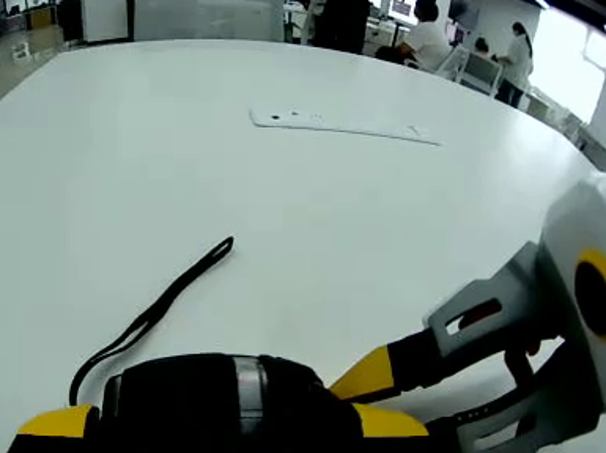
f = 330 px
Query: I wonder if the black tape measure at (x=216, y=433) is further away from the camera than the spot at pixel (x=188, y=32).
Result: No.
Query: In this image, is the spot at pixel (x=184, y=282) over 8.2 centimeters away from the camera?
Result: Yes.
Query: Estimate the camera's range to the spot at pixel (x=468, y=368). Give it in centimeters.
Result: About 20.2 centimeters.
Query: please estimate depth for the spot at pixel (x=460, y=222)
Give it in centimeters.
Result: About 33.7 centimeters.
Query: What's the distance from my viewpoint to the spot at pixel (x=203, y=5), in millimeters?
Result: About 846 millimeters.
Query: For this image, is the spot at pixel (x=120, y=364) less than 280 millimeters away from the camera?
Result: Yes.
